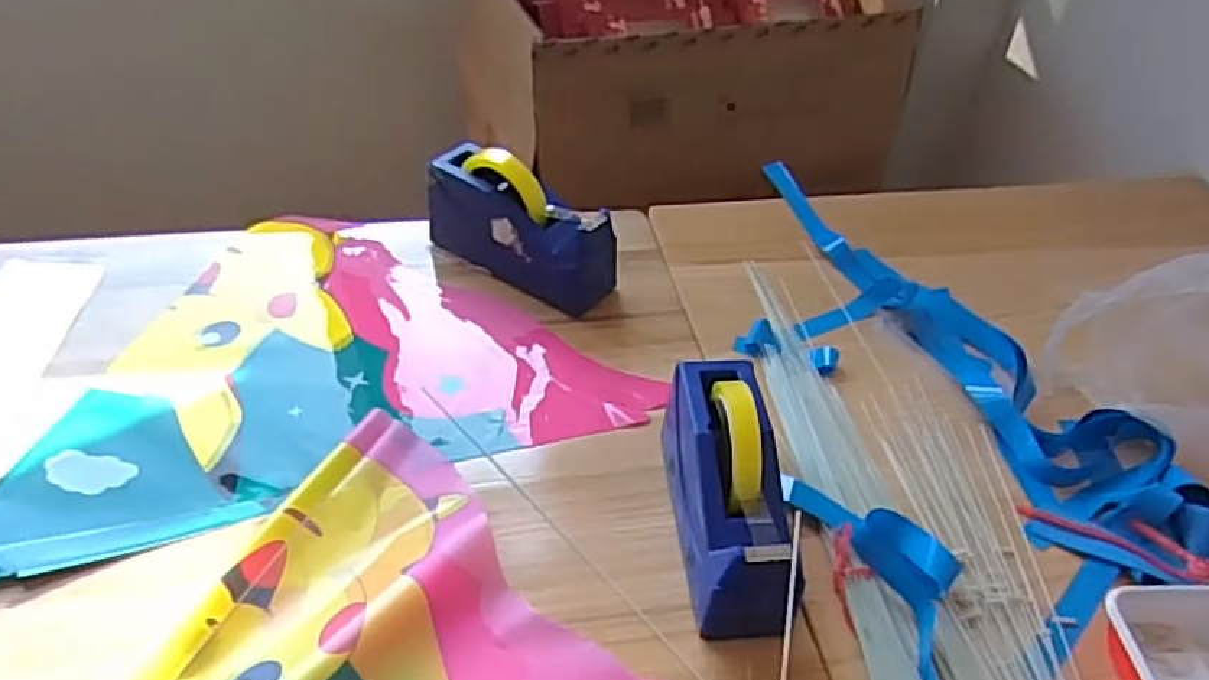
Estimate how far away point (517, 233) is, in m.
0.842
